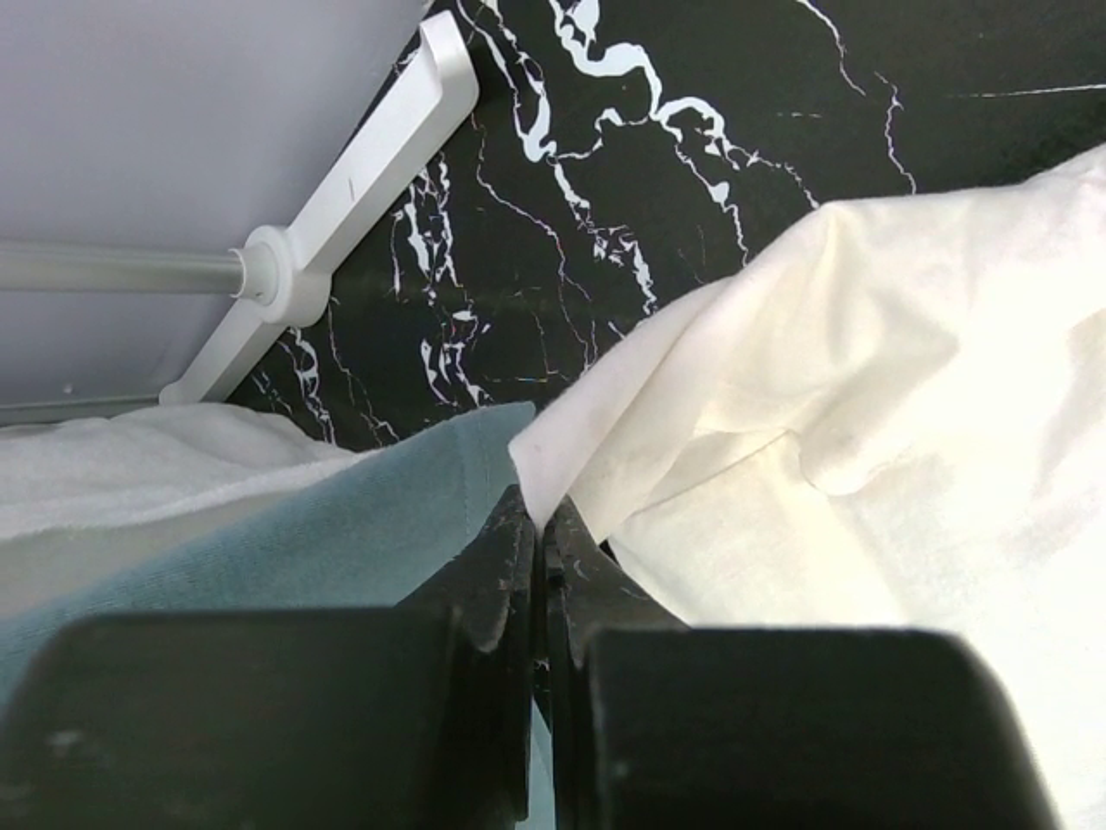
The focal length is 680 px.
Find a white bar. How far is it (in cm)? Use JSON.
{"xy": [28, 267], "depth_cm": 29.3}
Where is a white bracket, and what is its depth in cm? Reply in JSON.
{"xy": [289, 263], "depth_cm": 37.3}
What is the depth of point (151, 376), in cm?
48.0
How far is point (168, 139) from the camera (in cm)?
31.9
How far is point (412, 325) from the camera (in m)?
0.35
